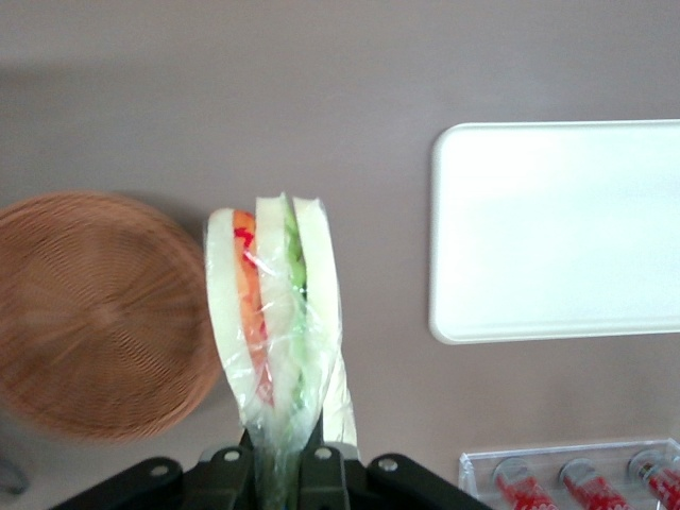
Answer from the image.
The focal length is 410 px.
Query: Need depth of the basket at column 101, row 313 from the camera.
Result: 486 mm.
Query: Point to the sandwich.
Result: column 275, row 319
Query: How far is the spot at pixel column 138, row 158 from where the picture was taken?
Result: 461 mm.
Query: Estimate the distance from the camera to the tray at column 558, row 228.
Result: 498 mm.
